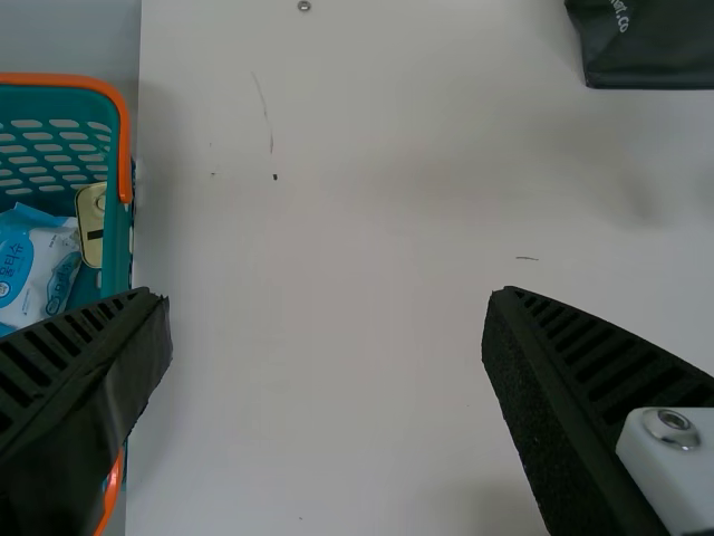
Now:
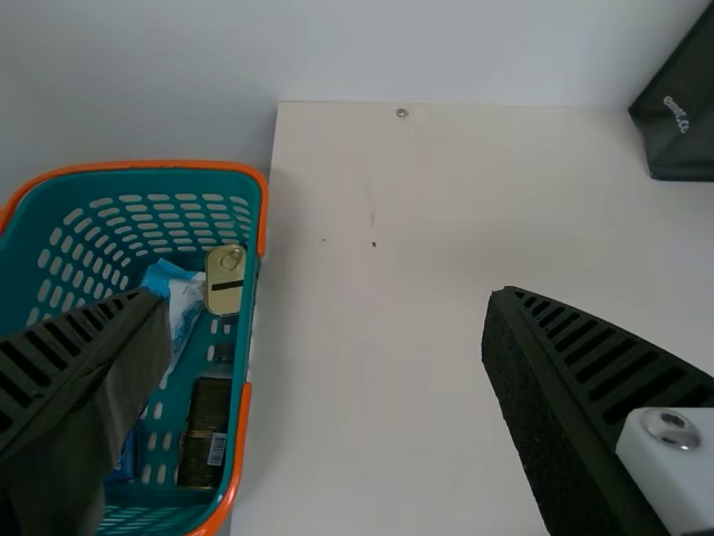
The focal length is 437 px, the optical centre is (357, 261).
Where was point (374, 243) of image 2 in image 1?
[275, 176]
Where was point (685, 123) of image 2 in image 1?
[625, 20]
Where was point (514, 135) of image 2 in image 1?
[439, 35]
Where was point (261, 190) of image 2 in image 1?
[119, 113]
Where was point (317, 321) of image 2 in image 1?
[211, 273]
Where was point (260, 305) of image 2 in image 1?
[139, 259]
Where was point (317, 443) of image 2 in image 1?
[220, 414]
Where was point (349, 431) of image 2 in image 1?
[257, 396]
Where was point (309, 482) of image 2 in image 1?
[214, 458]
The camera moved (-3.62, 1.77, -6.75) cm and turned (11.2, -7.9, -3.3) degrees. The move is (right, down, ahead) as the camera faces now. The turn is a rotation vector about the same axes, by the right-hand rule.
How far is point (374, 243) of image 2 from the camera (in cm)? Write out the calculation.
In image 1: (275, 176)
Lens distortion: small
Without the rotation = (275, 176) rotated by (-11.2, 7.9, 3.3) degrees = (340, 260)
Disparity in x = 340 - 374 = -34 px
Pixels from centre = 340 - 357 = -17 px
Depth = (focal length * move right - pixels from centre * move ahead) / disparity = (437 * (-3.62) - (-17) * (-6.75)) / (-34) = (-1581.94 - 114.75) / (-34) = -1696.69 / (-34) = 49.9 cm
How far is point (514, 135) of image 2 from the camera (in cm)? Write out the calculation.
In image 1: (439, 35)
Lens distortion: small
Without the rotation = (439, 35) rotated by (-11.2, 7.9, 3.3) degrees = (505, 135)
Disparity in x = 505 - 514 = -9 px, too small to triangulate
Estimated depth ~ 57.1 cm
